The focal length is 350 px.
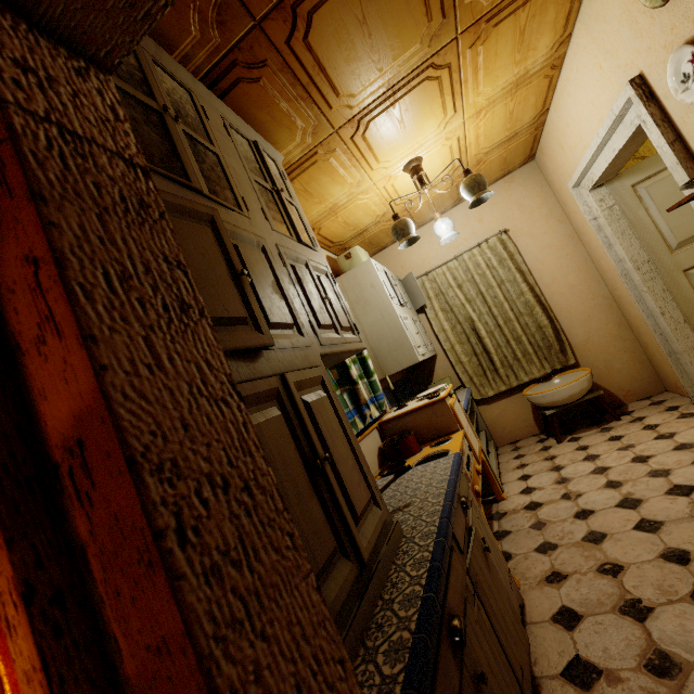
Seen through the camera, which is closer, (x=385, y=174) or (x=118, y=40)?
(x=118, y=40)

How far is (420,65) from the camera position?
204 centimetres

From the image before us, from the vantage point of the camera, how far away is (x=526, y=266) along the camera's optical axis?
4.10 meters

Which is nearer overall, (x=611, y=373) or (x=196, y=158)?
(x=196, y=158)

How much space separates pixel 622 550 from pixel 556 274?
3019 mm

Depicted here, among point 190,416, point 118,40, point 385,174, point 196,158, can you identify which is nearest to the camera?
point 190,416

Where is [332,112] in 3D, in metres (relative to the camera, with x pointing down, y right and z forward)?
(-1.41, -0.09, 2.08)

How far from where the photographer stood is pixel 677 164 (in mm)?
1931

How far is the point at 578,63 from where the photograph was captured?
2426mm

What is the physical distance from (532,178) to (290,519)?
471 centimetres

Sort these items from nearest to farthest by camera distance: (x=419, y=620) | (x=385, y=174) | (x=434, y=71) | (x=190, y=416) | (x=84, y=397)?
(x=84, y=397)
(x=190, y=416)
(x=419, y=620)
(x=434, y=71)
(x=385, y=174)

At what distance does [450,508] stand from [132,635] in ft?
3.83

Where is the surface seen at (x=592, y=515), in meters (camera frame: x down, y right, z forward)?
(1.09, 1.58, 2.24)

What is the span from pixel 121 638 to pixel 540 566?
2312 millimetres

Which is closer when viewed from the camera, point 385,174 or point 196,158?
point 196,158

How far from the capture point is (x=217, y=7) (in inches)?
53.0

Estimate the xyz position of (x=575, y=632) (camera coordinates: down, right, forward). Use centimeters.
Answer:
(126, 100, 153)

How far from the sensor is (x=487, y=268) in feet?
13.6

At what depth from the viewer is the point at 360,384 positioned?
2795mm

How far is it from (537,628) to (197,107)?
2.74m

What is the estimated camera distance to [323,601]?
554 mm

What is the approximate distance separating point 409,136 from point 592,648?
312 centimetres

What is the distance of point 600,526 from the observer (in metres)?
2.11
